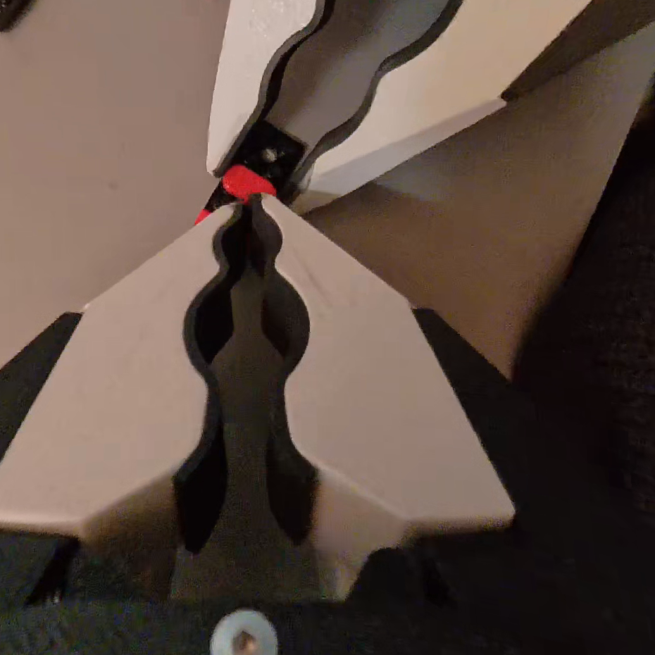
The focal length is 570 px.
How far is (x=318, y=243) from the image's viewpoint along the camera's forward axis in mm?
114

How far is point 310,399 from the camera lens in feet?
0.268

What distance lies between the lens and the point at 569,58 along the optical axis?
11.6cm

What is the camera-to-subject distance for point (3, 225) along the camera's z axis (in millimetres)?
136

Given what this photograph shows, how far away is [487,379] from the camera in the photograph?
0.289ft

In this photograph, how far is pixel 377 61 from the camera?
0.564 ft

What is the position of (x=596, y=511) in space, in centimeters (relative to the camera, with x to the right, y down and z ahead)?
(3.0, 2.0, 7.4)

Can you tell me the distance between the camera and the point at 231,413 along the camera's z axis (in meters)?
0.156

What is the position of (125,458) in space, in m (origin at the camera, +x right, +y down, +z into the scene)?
(-0.026, 0.016, 0.071)

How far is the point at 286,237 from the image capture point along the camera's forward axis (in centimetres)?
11.4

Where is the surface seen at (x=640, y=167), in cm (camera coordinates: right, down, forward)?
(9.9, -5.4, 19.3)

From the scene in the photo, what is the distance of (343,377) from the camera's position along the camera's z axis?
8.6 cm
